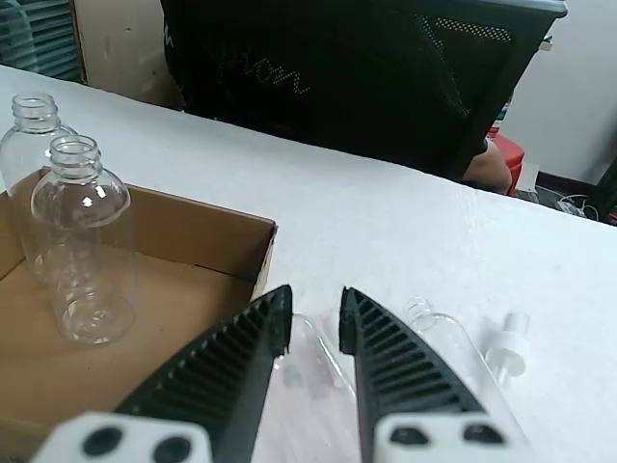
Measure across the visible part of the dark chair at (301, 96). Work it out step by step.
Real span ~ 47.3 cm
Endpoints: (183, 96), (511, 96)
Span in pixels = 511 - 183 = 328 px
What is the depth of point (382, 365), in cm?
10.2
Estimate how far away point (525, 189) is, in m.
2.35
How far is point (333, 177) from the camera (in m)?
0.43
